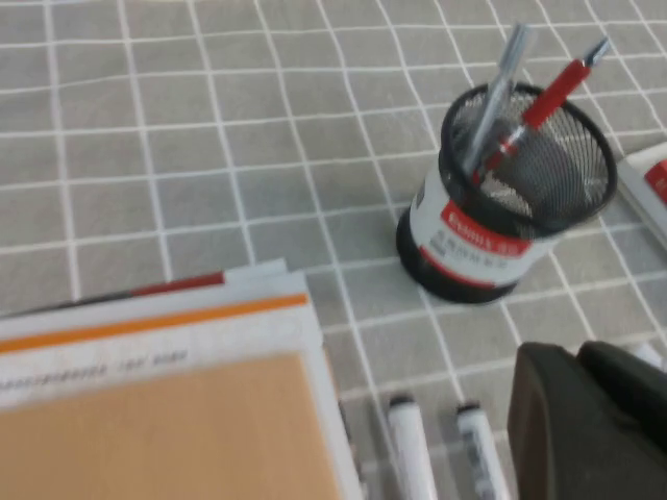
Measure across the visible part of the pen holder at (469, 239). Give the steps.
Physical span ≈ 13.4 cm
Opposite edges: (404, 266), (579, 108)
Span in pixels = √((579 − 404)² + (266 − 108)²) = 236 px
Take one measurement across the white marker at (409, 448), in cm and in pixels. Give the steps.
Physical span ≈ 1.5 cm
Opposite edges: (397, 451), (426, 446)
Span in pixels = √((426 − 397)² + (451 − 446)²) = 29 px
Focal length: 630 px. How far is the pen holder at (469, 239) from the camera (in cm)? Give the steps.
Depth = focal length × physical span / span in pixels = 630 × 13.4 / 236 = 35.8 cm
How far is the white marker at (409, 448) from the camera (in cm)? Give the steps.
Depth = focal length × physical span / span in pixels = 630 × 1.5 / 29 = 32.6 cm
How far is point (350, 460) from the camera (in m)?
0.31
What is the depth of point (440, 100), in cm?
49.3
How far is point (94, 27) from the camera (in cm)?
47.4
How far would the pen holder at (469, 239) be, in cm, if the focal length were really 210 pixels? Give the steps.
Depth = focal length × physical span / span in pixels = 210 × 13.4 / 236 = 11.9 cm
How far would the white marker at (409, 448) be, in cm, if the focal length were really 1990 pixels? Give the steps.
Depth = focal length × physical span / span in pixels = 1990 × 1.5 / 29 = 102.9 cm
